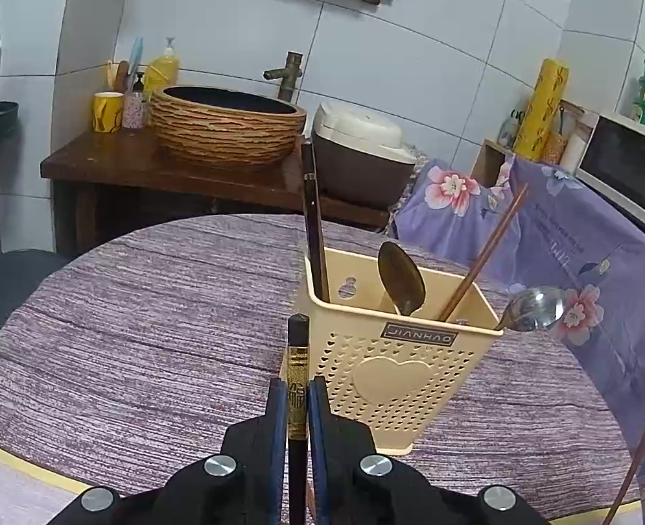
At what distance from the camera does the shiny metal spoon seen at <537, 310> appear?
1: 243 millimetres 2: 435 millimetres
1
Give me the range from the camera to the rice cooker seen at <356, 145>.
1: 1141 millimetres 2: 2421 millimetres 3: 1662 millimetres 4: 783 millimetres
4
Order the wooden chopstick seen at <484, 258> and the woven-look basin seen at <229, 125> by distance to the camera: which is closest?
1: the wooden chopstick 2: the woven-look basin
1
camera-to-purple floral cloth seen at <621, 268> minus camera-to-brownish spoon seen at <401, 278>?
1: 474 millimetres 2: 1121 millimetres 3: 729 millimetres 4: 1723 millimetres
1
